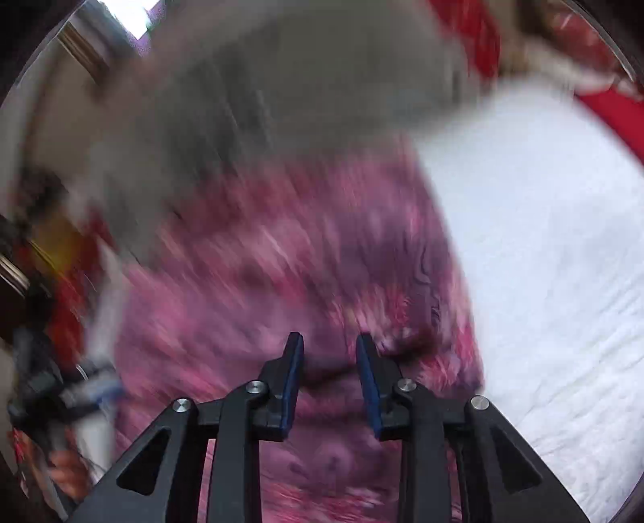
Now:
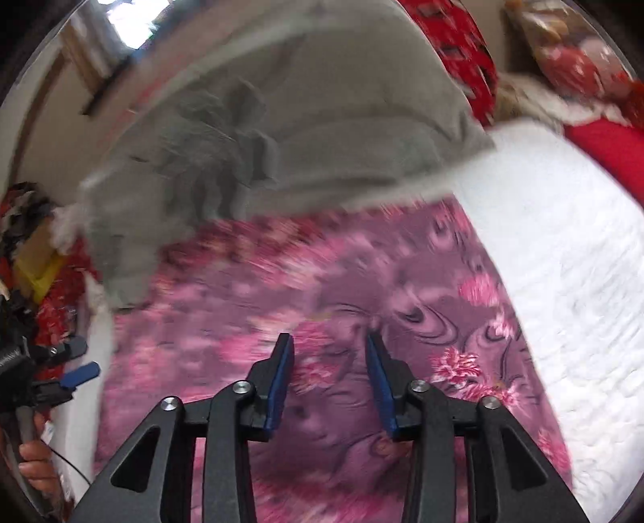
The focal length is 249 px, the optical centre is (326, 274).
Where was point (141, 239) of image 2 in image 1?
[148, 197]
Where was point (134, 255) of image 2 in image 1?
[143, 212]
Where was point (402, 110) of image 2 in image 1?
[389, 57]
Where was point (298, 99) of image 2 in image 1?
[285, 54]
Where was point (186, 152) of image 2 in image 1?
[183, 113]
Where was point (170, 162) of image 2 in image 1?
[169, 123]
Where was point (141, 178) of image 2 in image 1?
[143, 142]
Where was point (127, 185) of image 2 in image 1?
[131, 150]
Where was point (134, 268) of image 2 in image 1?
[143, 224]
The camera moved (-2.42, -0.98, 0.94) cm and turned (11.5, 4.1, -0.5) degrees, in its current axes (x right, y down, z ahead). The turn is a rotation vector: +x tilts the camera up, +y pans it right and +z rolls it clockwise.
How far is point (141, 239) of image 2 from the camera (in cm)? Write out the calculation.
Match in image 1: (148, 197)
Lens distortion: too large to triangulate
Estimated depth: about 24.9 cm
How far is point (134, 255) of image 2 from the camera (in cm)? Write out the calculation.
Match in image 1: (143, 212)
Lens distortion: too large to triangulate
Estimated depth: about 25.7 cm
